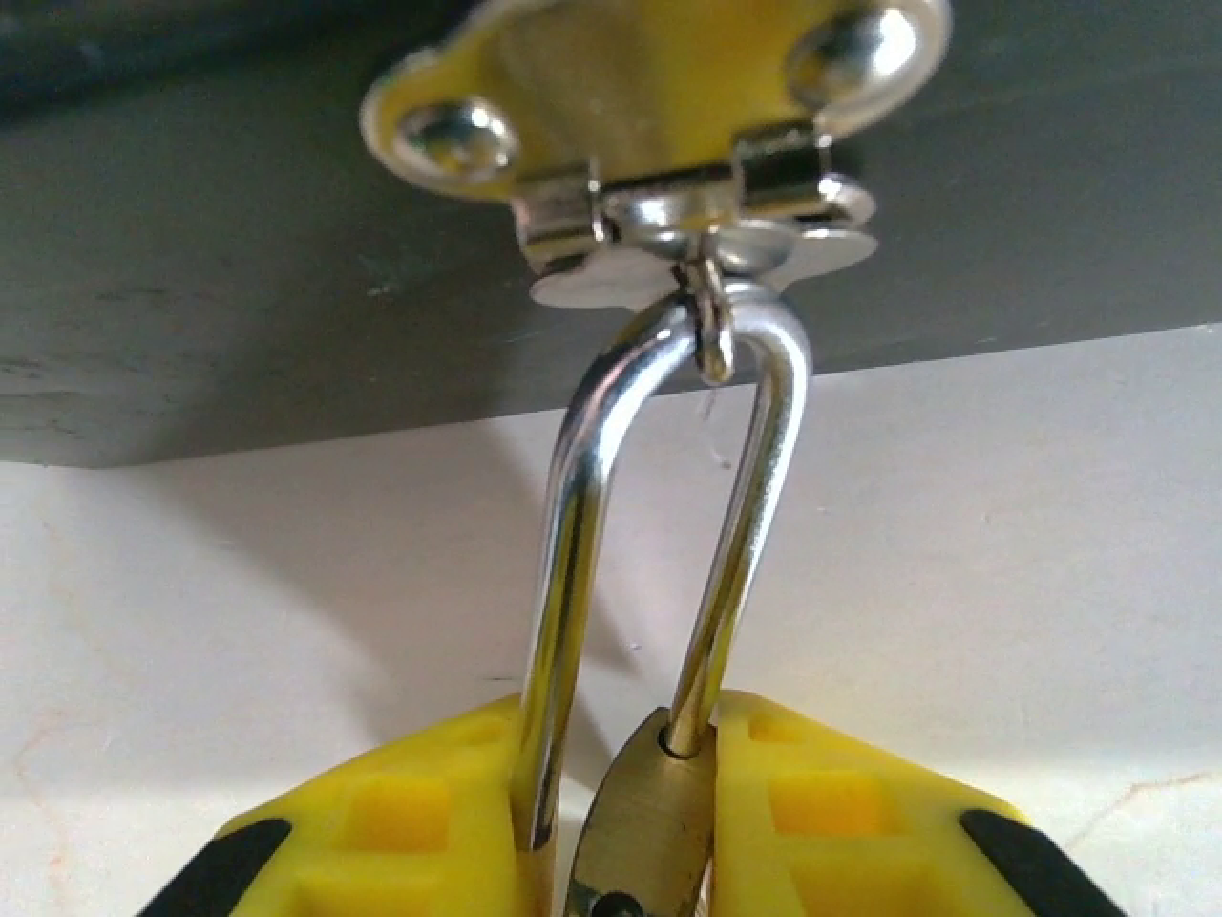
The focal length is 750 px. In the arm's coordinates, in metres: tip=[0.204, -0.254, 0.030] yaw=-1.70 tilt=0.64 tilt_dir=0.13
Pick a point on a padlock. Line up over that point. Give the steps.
Padlock: pixel (642, 845)
Spot straight below the gripper: (626, 732)
Gap right in the image ≈ 0.004 m
Gap up in the image ≈ -0.008 m
Image right, in the arm's axes = (cos(yaw), sin(yaw)) = (cos(-1.70), sin(-1.70)) = (-0.129, -0.992)
Image up, in the arm's axes = (-sin(yaw), cos(yaw)) = (0.992, -0.129)
Move = gap right × image right + gap up × image up = 0.004 × (-0.129, -0.992) + (-0.008) × (0.992, -0.129) = (-0.008, -0.003) m
New position = tip + move = (0.204, -0.254) + (-0.008, -0.003) = (0.196, -0.257) m
Distance to move = √((-0.008)² + (-0.003)²) = 0.009 m
Already lined up (within 0.02 m)? 0.009 < 0.02, so yes
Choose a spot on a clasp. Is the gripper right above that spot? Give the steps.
Clasp: pixel (673, 134)
Spot straight below the gripper: (626, 732)
Gap right in the image ≈ 0.013 m
Gap up in the image ≈ 0.044 m
Image right, in the arm's axes = (cos(yaw), sin(yaw)) = (cos(-1.70), sin(-1.70)) = (-0.129, -0.992)
Image up, in the arm's axes = (-sin(yaw), cos(yaw)) = (0.992, -0.129)
Move = gap right × image right + gap up × image up = 0.013 × (-0.129, -0.992) + 0.044 × (0.992, -0.129) = (0.042, -0.019) m
New position = tip + move = (0.204, -0.254) + (0.042, -0.019) = (0.246, -0.273) m
Distance to move = √(0.042² + (-0.019)²) = 0.046 m
Lined up (within 0.02 m)? 0.046 ≥ 0.02, so no
